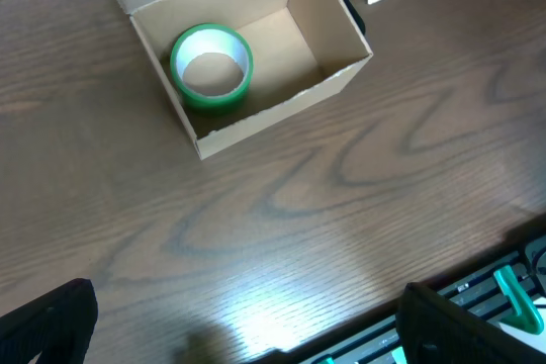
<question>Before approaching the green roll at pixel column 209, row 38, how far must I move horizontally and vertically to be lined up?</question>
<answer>left 4.1 cm and up 5.5 cm</answer>
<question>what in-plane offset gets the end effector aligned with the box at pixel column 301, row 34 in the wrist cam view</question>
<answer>right 7.2 cm and up 5.8 cm</answer>
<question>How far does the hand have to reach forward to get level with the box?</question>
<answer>38.6 cm</answer>
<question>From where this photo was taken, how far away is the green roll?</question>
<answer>37.5 cm</answer>
